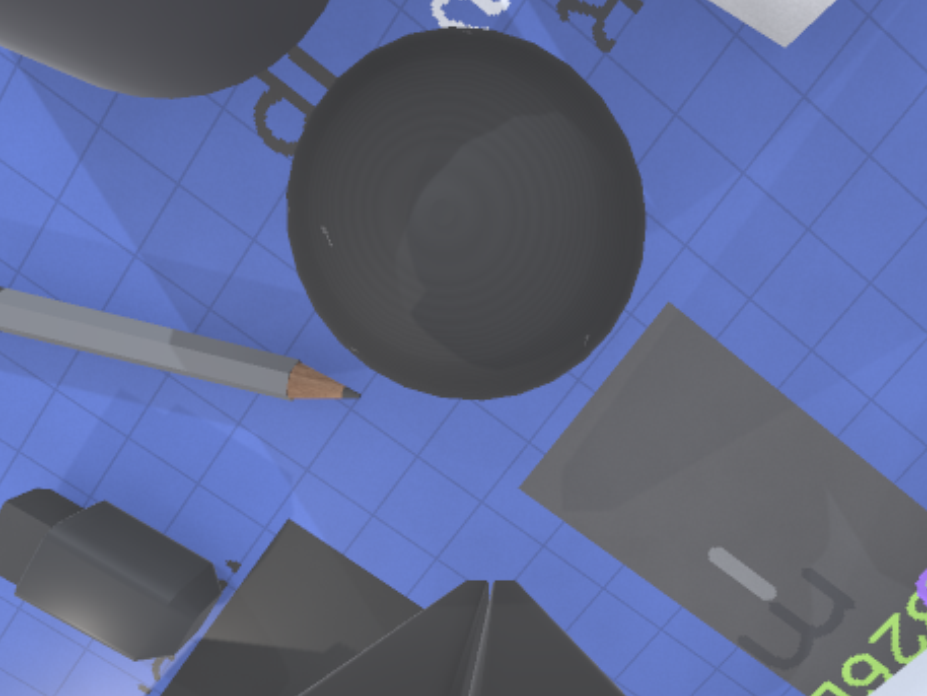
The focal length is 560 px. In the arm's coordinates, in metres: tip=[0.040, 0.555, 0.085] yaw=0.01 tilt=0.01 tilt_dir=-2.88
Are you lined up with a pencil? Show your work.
Pencil: at (112, 335)
Where the gripper would land: (496, 567)
Error right in the picture ≈ -0.079 m
Error up in the picture ≈ 0.058 m
Picture right, in the arm's axes = (cos(yaw), sin(yaw)) = (cos(0.01), sin(0.01)) = (1.000, 0.010)
Picture up, in the arm's axes = (-sin(yaw), cos(yaw)) = (-0.010, 1.000)
Move = error right × picture right + error up × picture up = -0.079 × (1.000, 0.010) + 0.058 × (-0.010, 1.000) = (-0.080, 0.057) m
Target = tip + move = (0.040, 0.555) + (-0.080, 0.057) = (-0.040, 0.612) m
Distance to move = √((-0.080)² + 0.057²) = 0.098 m
Lined up (within 0.02 m)? 0.098 ≥ 0.02, so no
